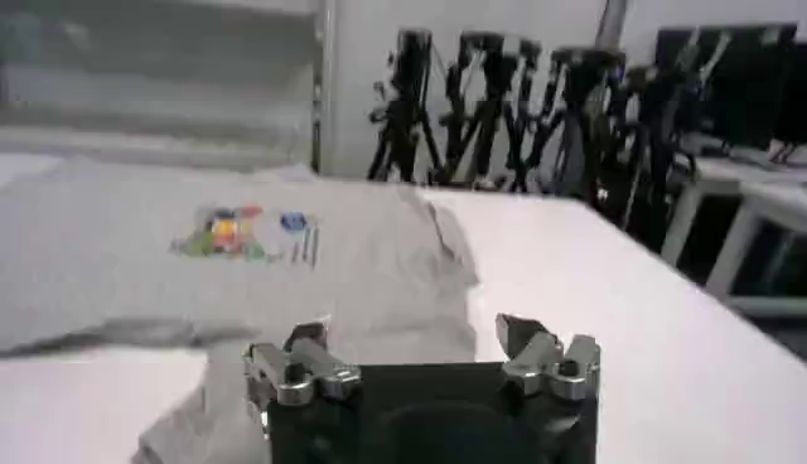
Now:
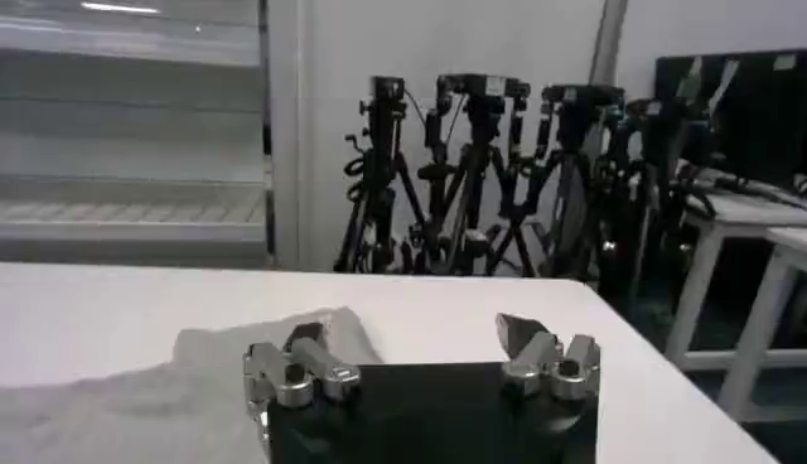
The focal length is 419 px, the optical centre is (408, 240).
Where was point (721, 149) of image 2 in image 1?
[710, 115]
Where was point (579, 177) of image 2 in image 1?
[580, 135]
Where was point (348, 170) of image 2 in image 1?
[373, 119]
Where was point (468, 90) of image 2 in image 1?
[486, 47]
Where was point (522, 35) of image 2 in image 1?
out of view
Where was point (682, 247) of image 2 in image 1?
[666, 201]
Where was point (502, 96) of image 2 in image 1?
[516, 55]
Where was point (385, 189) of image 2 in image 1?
[409, 133]
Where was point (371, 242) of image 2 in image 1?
[395, 180]
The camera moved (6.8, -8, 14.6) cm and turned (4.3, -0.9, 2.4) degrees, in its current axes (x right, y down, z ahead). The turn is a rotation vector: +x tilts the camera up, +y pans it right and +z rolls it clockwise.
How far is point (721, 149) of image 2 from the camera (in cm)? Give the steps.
In image 1: (710, 115)
Lens distortion: small
With the camera's turn undone = (710, 115) rotated by (-4.3, 0.9, -2.4) degrees = (709, 135)
Parallax in y = 135 - 149 = -14 px
Pixels from centre = 135 - 240 = -105 px
Depth = (focal length * move down - pixels from centre * move ahead) / parallax = (419 * (-8) - (-105) * 14.6) / (-14) = (-3352 - (-1533)) / (-14) = -1819 / (-14) = 129.9 cm
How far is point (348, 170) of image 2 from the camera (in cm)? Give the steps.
In image 1: (373, 119)
Lens distortion: small
With the camera's turn undone = (373, 119) rotated by (-4.3, 0.9, -2.4) degrees = (376, 154)
Parallax in x = 376 - 348 = 28 px
Pixels from centre = 376 - 408 = -32 px
Depth = (focal length * move right - pixels from centre * move ahead) / parallax = (419 * 6.8 - (-32) * 14.6) / 28 = (2849.2 - (-467.2)) / 28 = 3316.4 / 28 = 118.4 cm
